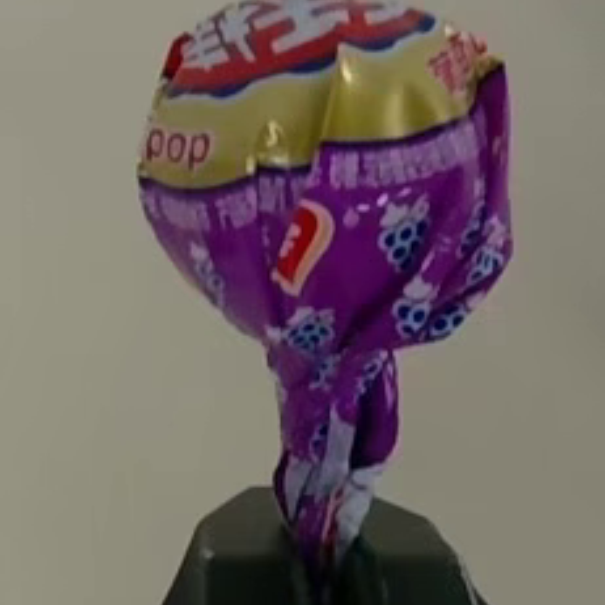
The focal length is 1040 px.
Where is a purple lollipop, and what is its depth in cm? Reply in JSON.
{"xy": [318, 168], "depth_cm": 7.5}
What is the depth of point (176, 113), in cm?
8.2
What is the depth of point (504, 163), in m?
0.08
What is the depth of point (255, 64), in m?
0.08
